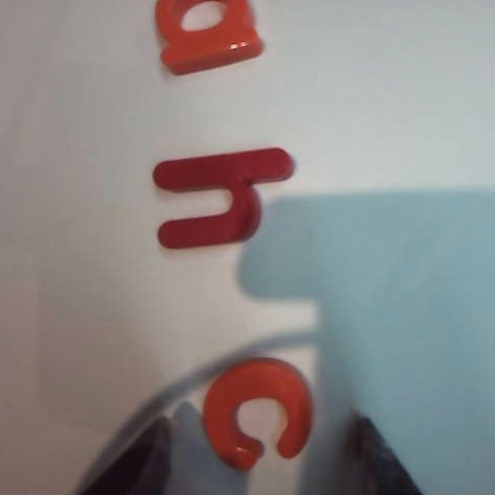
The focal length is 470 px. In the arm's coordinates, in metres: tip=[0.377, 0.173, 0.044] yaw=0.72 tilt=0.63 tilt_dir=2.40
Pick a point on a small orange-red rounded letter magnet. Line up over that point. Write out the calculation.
Small orange-red rounded letter magnet: pixel (229, 41)
Where the gripper would land: (271, 414)
Offset right in the image ~ -0.010 m
Offset up in the image ~ 0.084 m
Image right, in the arm's axes = (cos(yaw), sin(yaw)) = (cos(0.72), sin(0.72)) = (0.752, 0.659)
Image up, in the arm's axes = (-sin(yaw), cos(yaw)) = (-0.659, 0.752)
Move = offset right * image right + offset up * image up = -0.010 * (0.752, 0.659) + 0.084 * (-0.659, 0.752) = (-0.063, 0.057) m
Target = tip + move = (0.377, 0.173) + (-0.063, 0.057) = (0.314, 0.230) m
Length of the move = sqrt((-0.063)**2 + 0.057**2) = 0.085 m
Lined up already (within 0.02 m)? 0.085 >= 0.02, so no
